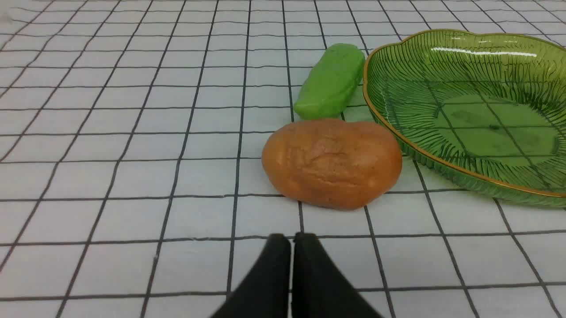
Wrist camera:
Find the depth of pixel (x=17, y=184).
roughly 30.6 centimetres
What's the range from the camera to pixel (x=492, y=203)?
roughly 30.3 centimetres
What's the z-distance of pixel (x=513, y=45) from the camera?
roughly 42.7 centimetres
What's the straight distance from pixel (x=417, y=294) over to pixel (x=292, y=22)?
roughly 40.7 centimetres
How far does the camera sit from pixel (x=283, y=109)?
roughly 39.1 centimetres
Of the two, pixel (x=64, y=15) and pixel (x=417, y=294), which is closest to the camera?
pixel (x=417, y=294)
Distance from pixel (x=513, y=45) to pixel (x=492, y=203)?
roughly 21.7 centimetres
